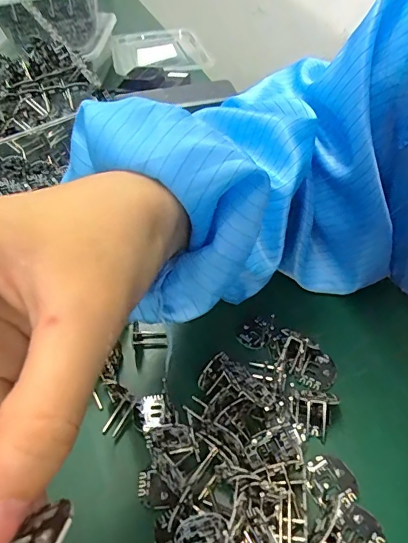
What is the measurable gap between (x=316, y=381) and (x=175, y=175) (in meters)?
0.166

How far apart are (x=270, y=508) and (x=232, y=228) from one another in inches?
5.18

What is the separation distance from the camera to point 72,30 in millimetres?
536

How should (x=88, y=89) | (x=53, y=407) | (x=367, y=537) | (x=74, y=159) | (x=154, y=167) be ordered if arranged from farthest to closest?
(x=88, y=89) > (x=367, y=537) > (x=74, y=159) > (x=154, y=167) > (x=53, y=407)

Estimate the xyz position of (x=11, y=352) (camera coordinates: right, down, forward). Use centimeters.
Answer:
(-5.9, 2.5, 13.4)

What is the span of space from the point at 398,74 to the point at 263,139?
0.072 meters

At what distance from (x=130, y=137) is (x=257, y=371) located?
0.168 meters

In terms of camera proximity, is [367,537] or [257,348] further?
[257,348]

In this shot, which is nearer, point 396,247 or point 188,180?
point 188,180

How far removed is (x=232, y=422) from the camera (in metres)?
0.238

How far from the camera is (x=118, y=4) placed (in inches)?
38.96

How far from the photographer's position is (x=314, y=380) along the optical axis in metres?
0.258

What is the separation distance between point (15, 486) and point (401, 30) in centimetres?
24.6

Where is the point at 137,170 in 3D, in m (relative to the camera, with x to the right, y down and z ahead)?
(-0.022, -0.034, 0.144)

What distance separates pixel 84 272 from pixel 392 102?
0.192 m

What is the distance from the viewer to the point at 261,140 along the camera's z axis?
23.2cm

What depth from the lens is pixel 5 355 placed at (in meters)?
0.132

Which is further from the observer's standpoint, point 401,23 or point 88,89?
point 88,89

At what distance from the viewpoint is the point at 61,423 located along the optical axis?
95 mm

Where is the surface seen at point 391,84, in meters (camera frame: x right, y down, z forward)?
(0.095, -0.095, 0.221)

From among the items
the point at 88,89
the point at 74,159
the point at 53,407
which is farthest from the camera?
the point at 88,89

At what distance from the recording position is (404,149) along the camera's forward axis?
232 millimetres

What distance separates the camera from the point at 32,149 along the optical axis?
0.410 m
